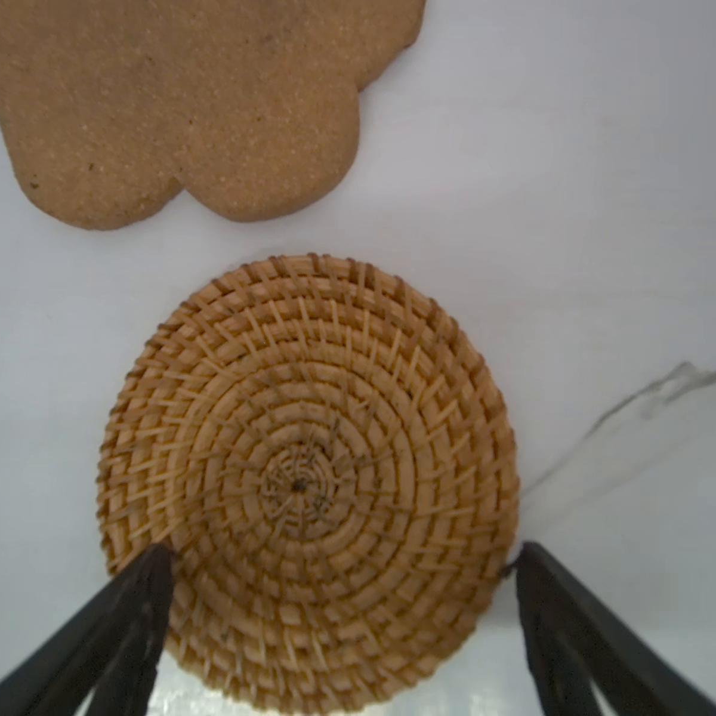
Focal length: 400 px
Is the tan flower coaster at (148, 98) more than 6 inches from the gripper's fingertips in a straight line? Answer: no
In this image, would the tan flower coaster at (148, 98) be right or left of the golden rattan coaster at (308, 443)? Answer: left
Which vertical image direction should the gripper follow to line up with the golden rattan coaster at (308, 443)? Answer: up
